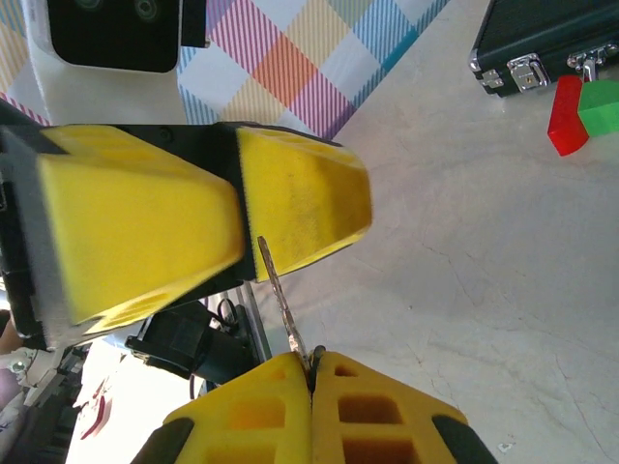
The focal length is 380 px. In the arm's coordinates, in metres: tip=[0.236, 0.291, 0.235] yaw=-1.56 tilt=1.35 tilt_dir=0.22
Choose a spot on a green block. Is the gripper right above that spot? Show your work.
Green block: at (600, 101)
Where the gripper would land: (311, 376)
Gap right in the picture ≈ 0.140 m
Gap up in the picture ≈ 0.238 m
Picture right, in the arm's axes = (cos(yaw), sin(yaw)) = (cos(-1.56), sin(-1.56)) = (0.011, -1.000)
Picture up, in the arm's axes = (-sin(yaw), cos(yaw)) = (1.000, 0.011)
Move = gap right * picture right + gap up * picture up = 0.140 * (0.011, -1.000) + 0.238 * (1.000, 0.011) = (0.240, -0.137) m
New position = tip + move = (0.236, 0.291) + (0.240, -0.137) = (0.476, 0.154) m
Length of the move = sqrt(0.240^2 + (-0.137)^2) = 0.276 m
Lined up (within 0.02 m)? 0.276 >= 0.02, so no
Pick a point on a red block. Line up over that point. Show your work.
Red block: at (564, 121)
Where the gripper would land: (311, 376)
Gap right in the picture ≈ 0.115 m
Gap up in the picture ≈ 0.243 m
Picture right, in the arm's axes = (cos(yaw), sin(yaw)) = (cos(-1.56), sin(-1.56)) = (0.011, -1.000)
Picture up, in the arm's axes = (-sin(yaw), cos(yaw)) = (1.000, 0.011)
Move = gap right * picture right + gap up * picture up = 0.115 * (0.011, -1.000) + 0.243 * (1.000, 0.011) = (0.244, -0.112) m
New position = tip + move = (0.236, 0.291) + (0.244, -0.112) = (0.480, 0.179) m
Length of the move = sqrt(0.244^2 + (-0.112)^2) = 0.268 m
Lined up before the move (within 0.02 m)? 0.268 >= 0.02, so no
